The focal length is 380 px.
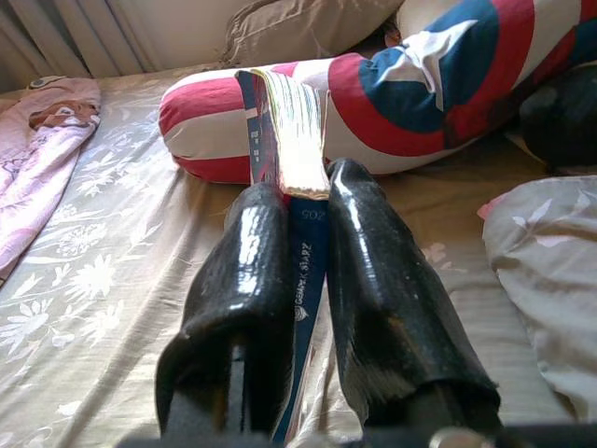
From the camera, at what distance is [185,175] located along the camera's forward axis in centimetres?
77.1

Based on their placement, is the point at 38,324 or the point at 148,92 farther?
the point at 148,92

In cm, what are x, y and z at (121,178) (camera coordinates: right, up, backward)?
(-37.6, 9.2, -80.6)

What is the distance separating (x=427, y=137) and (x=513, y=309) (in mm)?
266

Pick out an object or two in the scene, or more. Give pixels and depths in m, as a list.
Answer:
- comic book (296, 201): 0.079 m

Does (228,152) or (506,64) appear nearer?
(506,64)

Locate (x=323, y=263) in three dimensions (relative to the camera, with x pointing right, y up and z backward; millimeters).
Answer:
(6, -10, -84)

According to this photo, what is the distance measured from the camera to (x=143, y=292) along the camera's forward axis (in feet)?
1.827

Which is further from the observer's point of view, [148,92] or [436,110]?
[148,92]

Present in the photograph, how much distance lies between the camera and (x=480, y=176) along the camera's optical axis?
0.602m

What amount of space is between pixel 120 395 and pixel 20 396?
0.438ft

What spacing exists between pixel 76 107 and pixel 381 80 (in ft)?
2.854

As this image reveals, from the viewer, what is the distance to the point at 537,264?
15.94 inches

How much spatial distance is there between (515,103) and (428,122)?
0.448 feet

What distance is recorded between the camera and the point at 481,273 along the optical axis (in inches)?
19.27

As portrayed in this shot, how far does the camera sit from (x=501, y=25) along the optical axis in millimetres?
515

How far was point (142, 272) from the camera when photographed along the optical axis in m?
0.589

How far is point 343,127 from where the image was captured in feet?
1.827
